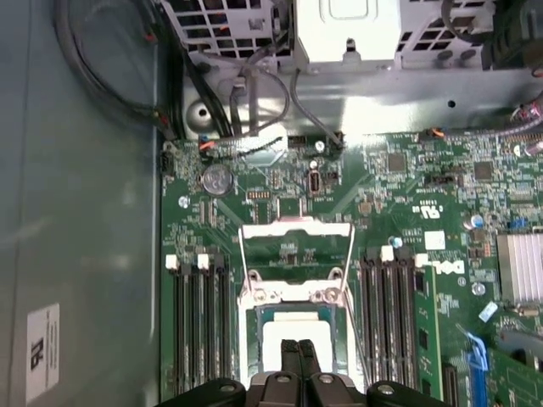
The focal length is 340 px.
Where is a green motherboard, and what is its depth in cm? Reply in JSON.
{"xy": [425, 205], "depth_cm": 22.6}
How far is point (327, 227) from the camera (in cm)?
18.0
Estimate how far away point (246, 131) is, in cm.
25.3
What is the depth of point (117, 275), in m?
0.18
